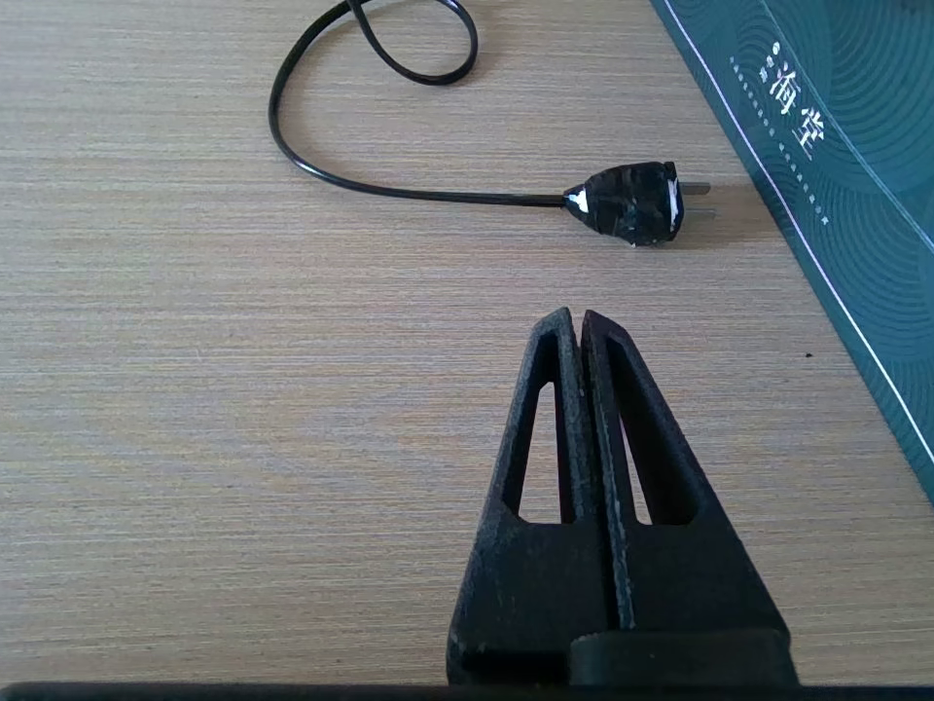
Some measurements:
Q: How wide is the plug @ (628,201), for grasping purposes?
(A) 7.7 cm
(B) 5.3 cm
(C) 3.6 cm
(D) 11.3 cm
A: C
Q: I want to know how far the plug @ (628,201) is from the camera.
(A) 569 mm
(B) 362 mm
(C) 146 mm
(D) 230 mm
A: D
